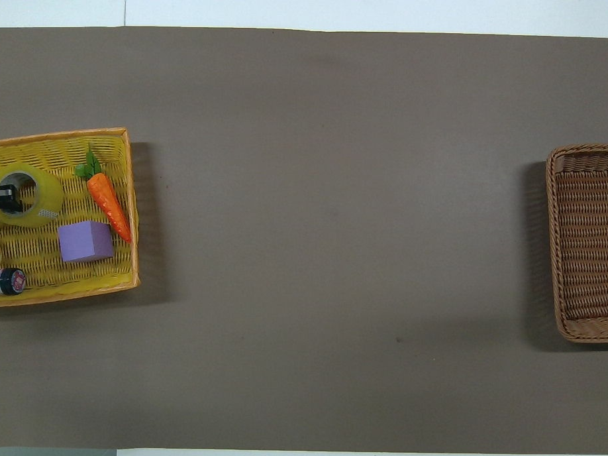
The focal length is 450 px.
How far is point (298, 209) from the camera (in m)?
0.85
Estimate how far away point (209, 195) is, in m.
0.86
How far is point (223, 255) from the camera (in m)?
0.85
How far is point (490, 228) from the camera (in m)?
0.85
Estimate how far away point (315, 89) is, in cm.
87.8
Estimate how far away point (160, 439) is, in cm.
81.6
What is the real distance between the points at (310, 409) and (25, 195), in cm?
66.3
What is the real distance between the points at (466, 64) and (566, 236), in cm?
37.8
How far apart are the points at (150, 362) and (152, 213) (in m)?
0.28
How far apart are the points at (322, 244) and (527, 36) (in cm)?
57.1
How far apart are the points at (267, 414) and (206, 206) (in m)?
0.40
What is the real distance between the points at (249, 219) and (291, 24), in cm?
39.2
